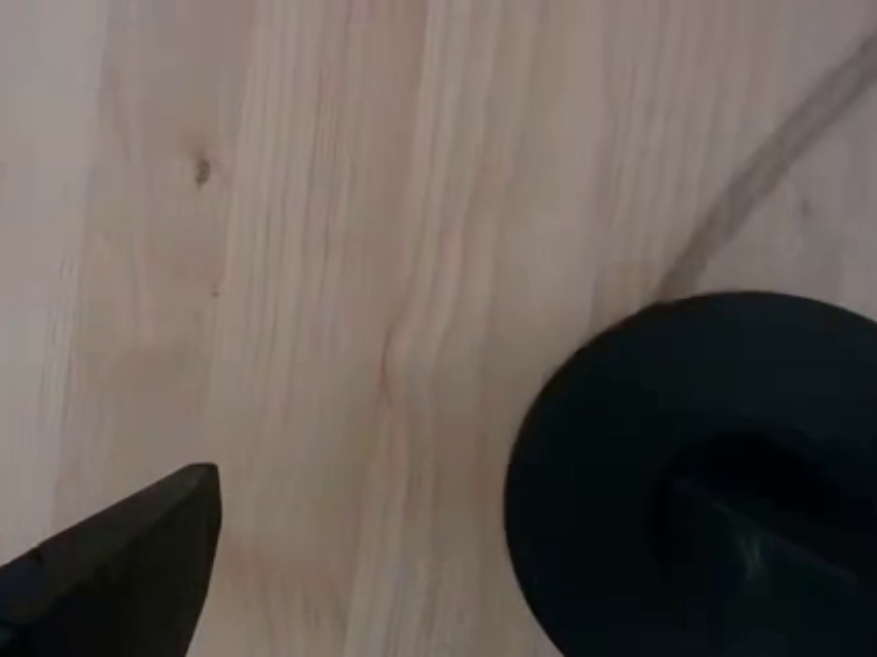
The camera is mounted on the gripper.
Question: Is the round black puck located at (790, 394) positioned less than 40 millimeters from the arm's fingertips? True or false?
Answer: False

